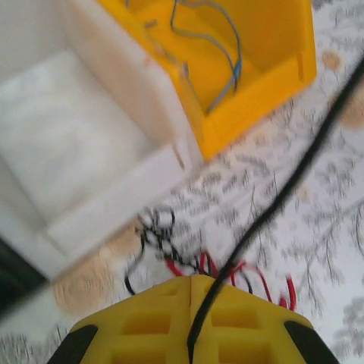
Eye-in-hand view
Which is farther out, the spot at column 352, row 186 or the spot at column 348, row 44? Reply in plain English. It would be the spot at column 348, row 44.
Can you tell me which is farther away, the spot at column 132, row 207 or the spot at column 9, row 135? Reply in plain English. That would be the spot at column 9, row 135.
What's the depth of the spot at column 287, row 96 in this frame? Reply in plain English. It's about 22.3 centimetres away.
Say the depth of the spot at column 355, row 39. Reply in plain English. The depth is 29.0 centimetres.
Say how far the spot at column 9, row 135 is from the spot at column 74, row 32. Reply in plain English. It's about 9.5 centimetres.
